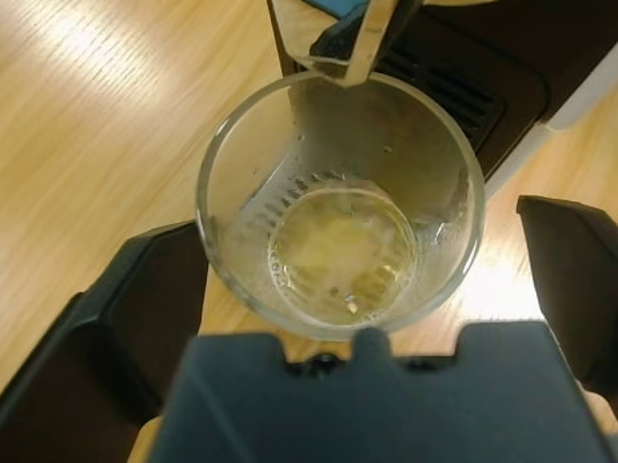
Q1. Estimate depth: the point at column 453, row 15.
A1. Looks like 9.3 cm.

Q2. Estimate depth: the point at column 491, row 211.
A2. Looks like 20.3 cm.

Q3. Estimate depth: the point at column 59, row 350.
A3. Looks like 7.2 cm.

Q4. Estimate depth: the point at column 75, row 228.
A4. Looks like 21.3 cm.

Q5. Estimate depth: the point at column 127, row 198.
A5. Looks like 21.6 cm.

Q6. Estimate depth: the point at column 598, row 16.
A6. Looks like 7.6 cm.

